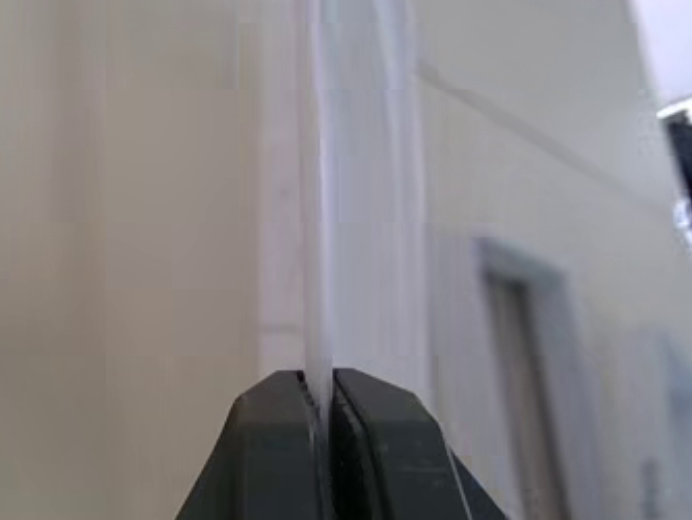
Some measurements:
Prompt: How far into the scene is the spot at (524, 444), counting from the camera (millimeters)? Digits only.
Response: 321

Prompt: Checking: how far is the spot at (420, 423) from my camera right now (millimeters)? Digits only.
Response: 78

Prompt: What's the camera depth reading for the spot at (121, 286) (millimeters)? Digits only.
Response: 181

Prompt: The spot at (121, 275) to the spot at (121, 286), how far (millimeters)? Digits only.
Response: 3

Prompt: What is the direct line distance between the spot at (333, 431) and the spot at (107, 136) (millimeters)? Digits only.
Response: 131

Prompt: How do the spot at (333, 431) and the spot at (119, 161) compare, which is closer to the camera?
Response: spot at (333, 431)

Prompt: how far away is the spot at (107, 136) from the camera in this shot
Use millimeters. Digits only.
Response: 193

